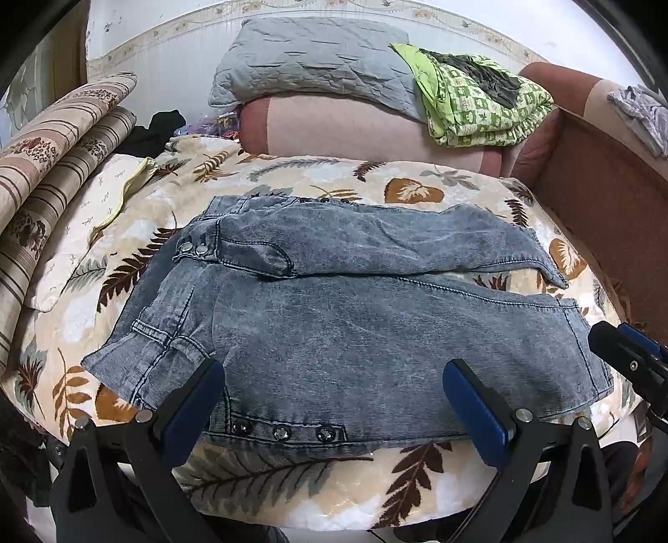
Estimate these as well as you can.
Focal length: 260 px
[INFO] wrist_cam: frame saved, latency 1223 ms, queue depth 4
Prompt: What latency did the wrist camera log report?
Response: 1223 ms

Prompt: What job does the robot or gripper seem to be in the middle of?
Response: Folding a denim garment, it seems.

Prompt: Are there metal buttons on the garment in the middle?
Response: Yes, several metal buttons.

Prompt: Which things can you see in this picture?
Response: A grey denim garment, a leaf-print cover, a grey pillow, a green patterned cloth, striped rolled or cushion-like items, a brown and beige sofa, and black and blue gripper parts.

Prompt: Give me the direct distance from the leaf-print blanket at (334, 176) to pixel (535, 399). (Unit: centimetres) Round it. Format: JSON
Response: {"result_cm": 51}

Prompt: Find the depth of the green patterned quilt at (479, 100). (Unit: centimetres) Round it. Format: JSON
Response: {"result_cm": 44}

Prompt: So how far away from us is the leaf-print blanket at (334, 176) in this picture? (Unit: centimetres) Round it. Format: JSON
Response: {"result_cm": 49}

